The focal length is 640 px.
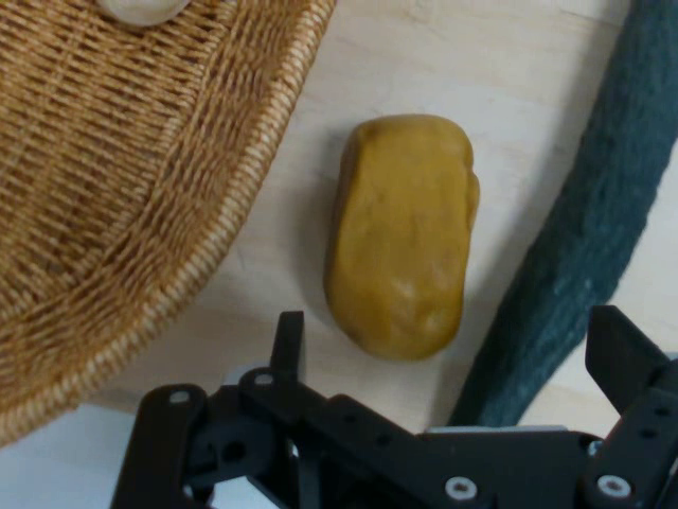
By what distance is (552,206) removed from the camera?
0.875 ft

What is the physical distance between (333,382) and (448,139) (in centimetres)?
10.3

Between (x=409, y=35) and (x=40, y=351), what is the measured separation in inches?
7.73

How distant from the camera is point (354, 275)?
21.7 cm

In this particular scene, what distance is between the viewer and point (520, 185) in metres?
0.276

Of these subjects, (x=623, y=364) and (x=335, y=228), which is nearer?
(x=623, y=364)

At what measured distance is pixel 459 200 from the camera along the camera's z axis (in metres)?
0.225

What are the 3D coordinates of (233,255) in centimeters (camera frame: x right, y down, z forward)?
(-4.3, 0.1, 25.8)

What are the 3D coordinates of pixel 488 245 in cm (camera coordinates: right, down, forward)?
(6.3, -0.3, 27.0)

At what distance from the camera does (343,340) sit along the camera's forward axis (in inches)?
10.07

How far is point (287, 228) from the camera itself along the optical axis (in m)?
0.262

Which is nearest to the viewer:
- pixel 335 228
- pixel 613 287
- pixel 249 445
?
pixel 249 445

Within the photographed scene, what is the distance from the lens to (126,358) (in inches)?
6.93

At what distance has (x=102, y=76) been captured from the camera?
258 mm

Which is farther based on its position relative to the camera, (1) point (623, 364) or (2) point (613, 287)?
(2) point (613, 287)

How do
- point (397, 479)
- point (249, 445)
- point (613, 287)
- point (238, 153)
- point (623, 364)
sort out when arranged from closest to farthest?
point (397, 479), point (249, 445), point (623, 364), point (238, 153), point (613, 287)

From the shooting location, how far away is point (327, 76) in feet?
0.907

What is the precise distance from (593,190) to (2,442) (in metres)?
0.219

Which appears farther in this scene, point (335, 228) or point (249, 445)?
point (335, 228)

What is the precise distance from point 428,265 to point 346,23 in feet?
0.410

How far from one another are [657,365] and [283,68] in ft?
0.423

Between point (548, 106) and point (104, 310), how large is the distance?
0.666 feet

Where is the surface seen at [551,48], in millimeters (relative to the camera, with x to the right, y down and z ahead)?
(95, -92, 289)
